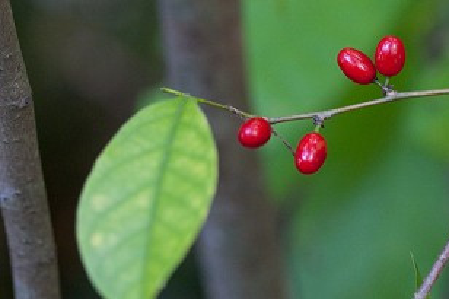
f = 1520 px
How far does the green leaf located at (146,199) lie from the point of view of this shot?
Looks like 321 mm.

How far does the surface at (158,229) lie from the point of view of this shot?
Looks like 314 mm.

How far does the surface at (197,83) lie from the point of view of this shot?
Looks like 539 mm.

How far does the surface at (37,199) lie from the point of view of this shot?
Looks like 390 mm.

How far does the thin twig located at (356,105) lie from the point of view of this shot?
Looks like 365 mm.

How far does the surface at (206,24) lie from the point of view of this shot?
Looks like 527 mm.

